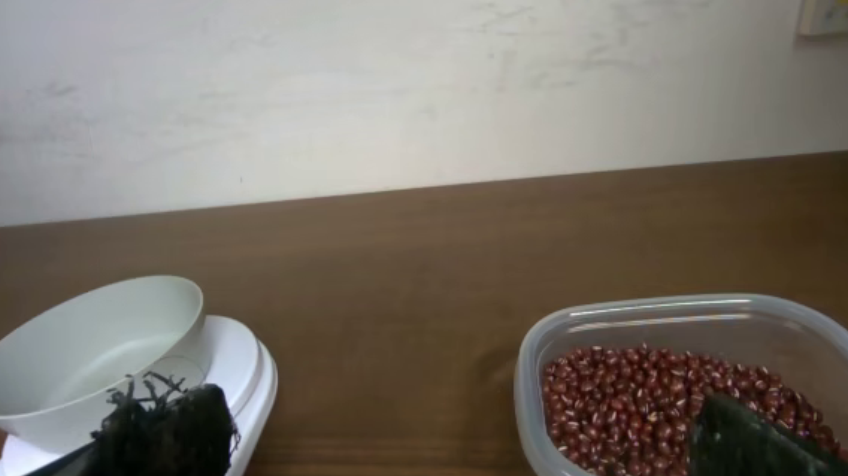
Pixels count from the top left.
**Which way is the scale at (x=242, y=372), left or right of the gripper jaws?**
Left.

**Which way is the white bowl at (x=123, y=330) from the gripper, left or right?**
Left.

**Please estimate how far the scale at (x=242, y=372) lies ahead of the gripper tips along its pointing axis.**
17.4 cm.

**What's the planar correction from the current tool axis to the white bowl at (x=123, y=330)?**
Left: 23.8 cm, down: 12.5 cm.

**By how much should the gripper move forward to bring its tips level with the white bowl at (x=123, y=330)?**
20.1 cm.

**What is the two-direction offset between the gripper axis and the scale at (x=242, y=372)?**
Left: 14.6 cm, down: 13.7 cm.

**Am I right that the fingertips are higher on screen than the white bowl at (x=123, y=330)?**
No.

